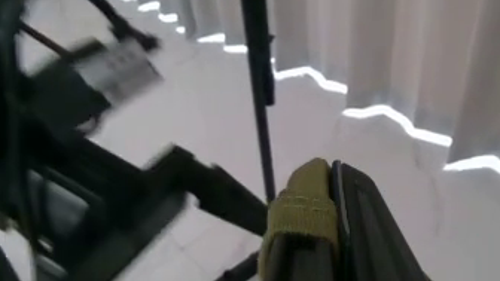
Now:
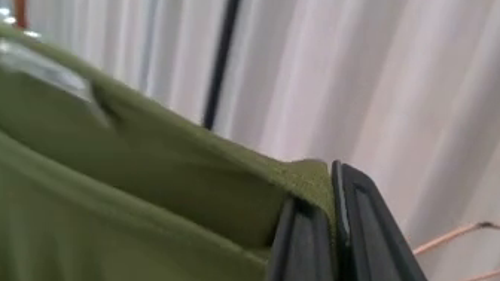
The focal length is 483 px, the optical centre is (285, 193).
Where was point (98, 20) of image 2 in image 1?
out of view
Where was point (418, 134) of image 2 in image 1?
out of view
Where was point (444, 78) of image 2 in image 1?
out of view
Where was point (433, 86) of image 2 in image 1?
out of view
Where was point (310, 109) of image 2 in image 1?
out of view
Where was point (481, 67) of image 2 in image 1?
out of view
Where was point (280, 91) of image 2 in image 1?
out of view
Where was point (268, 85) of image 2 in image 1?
out of view
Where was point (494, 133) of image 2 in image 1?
out of view
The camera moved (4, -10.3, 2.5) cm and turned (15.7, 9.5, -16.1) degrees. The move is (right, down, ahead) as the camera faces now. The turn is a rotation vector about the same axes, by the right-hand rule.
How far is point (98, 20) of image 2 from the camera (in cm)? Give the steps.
Same point in image 1: out of view, so can't triangulate
Estimated depth ≈ 231.4 cm
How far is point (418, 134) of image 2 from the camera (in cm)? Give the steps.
Same point in image 1: out of view, so can't triangulate
Estimated depth ≈ 121.5 cm
